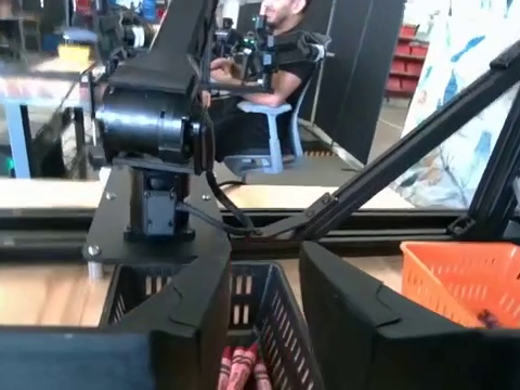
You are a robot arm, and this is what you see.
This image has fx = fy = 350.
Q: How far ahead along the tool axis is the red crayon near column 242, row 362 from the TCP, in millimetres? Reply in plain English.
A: The approach depth from the fingertips to the red crayon near column 242, row 362 is about 74 millimetres.
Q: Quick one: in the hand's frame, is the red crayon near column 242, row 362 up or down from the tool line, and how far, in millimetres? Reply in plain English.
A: In the gripper frame, the vertical correction needed to align with the red crayon near column 242, row 362 is 116 millimetres down.
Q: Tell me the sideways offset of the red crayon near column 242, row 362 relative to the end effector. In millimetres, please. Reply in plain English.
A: The left/right gap between the gripper fingers and the red crayon near column 242, row 362 measures 7 millimetres to the left.
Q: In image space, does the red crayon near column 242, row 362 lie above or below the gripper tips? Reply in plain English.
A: In the photo, the red crayon near column 242, row 362 is below the gripper tips.
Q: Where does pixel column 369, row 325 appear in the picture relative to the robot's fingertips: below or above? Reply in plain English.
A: In the picture, pixel column 369, row 325 is below the robot's fingertips.
